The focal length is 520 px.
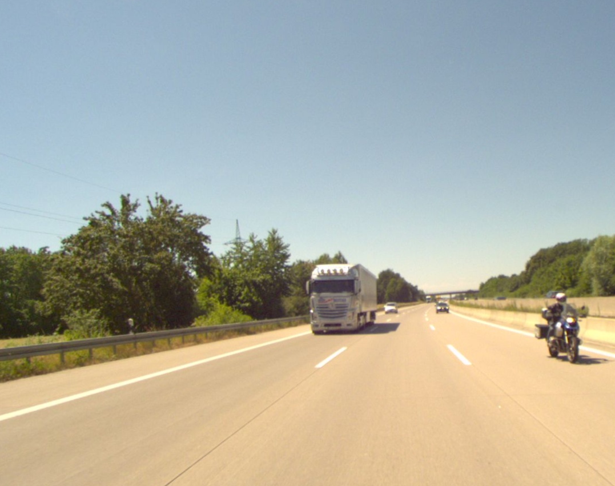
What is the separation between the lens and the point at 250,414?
8.05 meters

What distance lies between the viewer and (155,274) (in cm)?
2864

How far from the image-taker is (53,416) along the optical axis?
8919 millimetres

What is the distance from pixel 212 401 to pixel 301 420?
2545 mm

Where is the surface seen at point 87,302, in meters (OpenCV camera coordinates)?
(-11.22, 3.36, 29.63)

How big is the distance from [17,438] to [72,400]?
2.97 meters

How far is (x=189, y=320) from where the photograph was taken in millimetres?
34275

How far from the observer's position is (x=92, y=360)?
55.9 feet

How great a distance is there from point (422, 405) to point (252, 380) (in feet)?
16.8

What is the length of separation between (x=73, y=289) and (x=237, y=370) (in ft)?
59.6

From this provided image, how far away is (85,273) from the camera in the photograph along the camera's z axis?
28587 mm

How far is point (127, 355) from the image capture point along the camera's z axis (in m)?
19.2

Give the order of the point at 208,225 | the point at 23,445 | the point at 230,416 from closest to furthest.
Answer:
the point at 23,445 → the point at 230,416 → the point at 208,225

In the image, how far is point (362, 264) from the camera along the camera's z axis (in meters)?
30.6

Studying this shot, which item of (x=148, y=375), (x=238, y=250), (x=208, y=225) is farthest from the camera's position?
(x=238, y=250)

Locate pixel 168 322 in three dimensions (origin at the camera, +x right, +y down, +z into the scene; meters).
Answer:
(-7.99, 4.93, 32.70)

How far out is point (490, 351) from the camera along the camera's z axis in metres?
15.7

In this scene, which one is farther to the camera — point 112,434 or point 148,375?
point 148,375

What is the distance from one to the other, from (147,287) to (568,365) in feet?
78.4

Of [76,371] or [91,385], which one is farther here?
[76,371]

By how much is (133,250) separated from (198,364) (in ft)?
49.9

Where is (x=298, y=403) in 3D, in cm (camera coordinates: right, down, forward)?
(-11, 275, 876)
